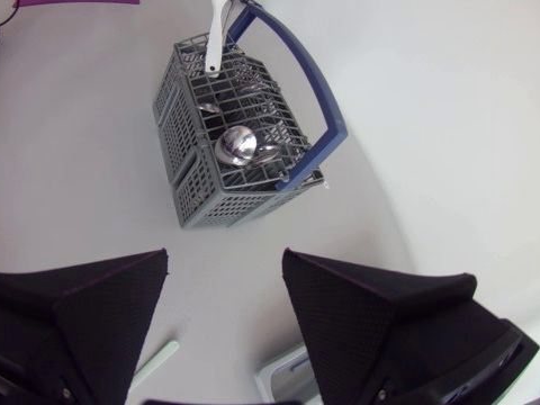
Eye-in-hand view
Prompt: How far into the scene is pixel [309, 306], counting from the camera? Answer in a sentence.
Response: In this image, the depth of pixel [309, 306] is roughly 8.8 cm.

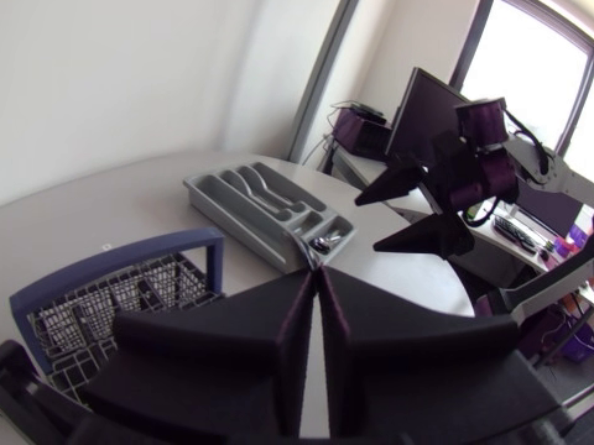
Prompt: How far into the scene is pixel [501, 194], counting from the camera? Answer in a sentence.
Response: In this image, the depth of pixel [501, 194] is roughly 27.9 cm.

